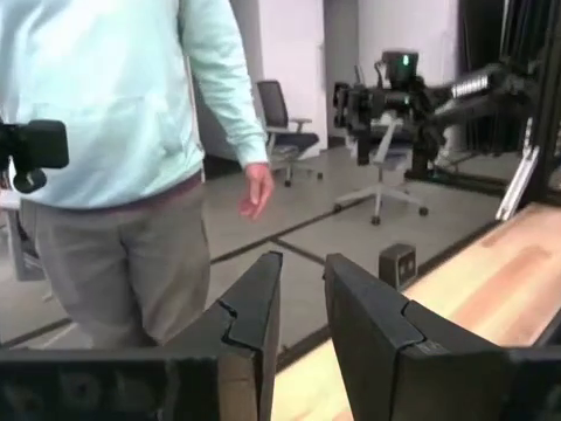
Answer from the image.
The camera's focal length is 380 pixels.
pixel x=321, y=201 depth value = 3.27 m
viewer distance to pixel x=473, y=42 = 4.17 m
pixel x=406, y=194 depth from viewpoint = 3.01 m
